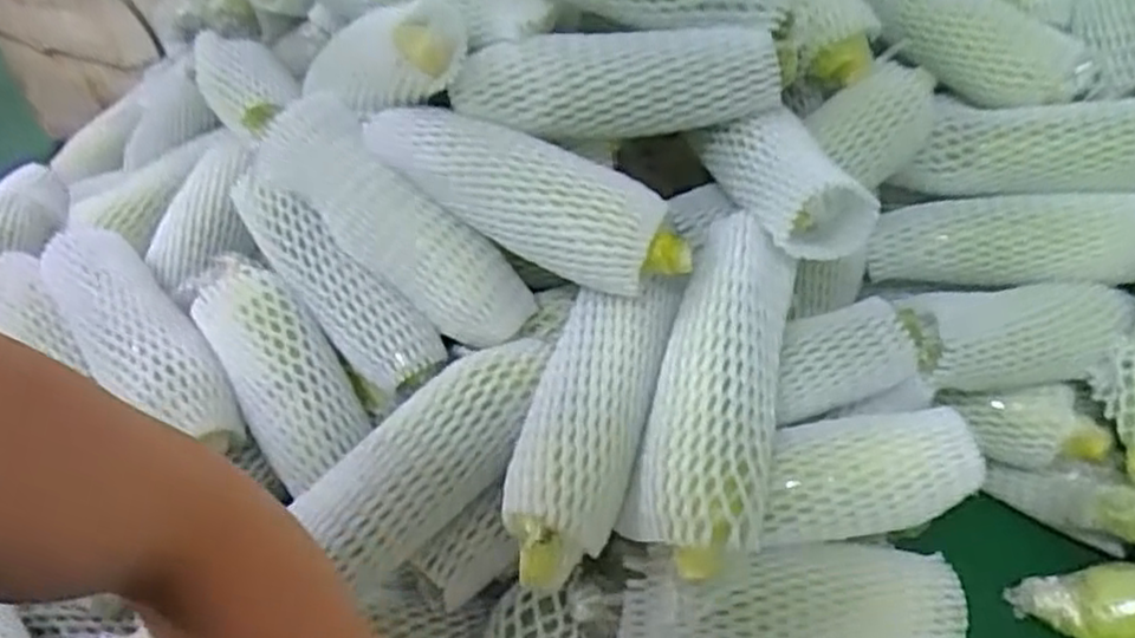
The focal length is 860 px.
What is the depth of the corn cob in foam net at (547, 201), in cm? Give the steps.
Endpoints: (363, 125), (692, 267)
True size ≈ 22.8 cm
Apparent size = √((692 − 363)² + (267 − 125)²) = 358 px
Distance from the camera = focal length × true size / apparent size = 860 × 22.8 / 358 = 54.8 cm
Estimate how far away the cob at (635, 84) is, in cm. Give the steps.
Endpoints: (449, 92), (782, 77)
True size ≈ 21.3 cm
Apparent size = √((782 − 449)² + (92 − 77)²) = 333 px
Distance from the camera = focal length × true size / apparent size = 860 × 21.3 / 333 = 55.0 cm
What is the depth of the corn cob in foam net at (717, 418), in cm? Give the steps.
Endpoints: (768, 234), (678, 574)
True size ≈ 20.2 cm
Apparent size = √((768 − 678)² + (574 − 234)²) = 352 px
Distance from the camera = focal length × true size / apparent size = 860 × 20.2 / 352 = 49.4 cm
